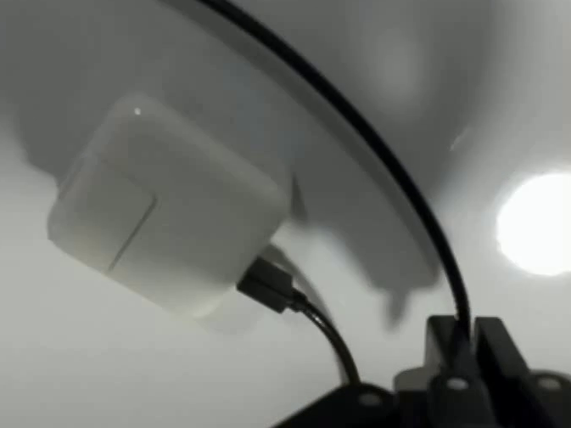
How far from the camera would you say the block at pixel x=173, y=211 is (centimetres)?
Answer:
14.3 centimetres
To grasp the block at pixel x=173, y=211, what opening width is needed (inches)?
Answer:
1.7 inches
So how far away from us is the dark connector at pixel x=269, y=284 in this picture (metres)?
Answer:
0.175 metres
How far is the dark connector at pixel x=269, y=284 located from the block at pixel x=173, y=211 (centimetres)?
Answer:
4.0 centimetres
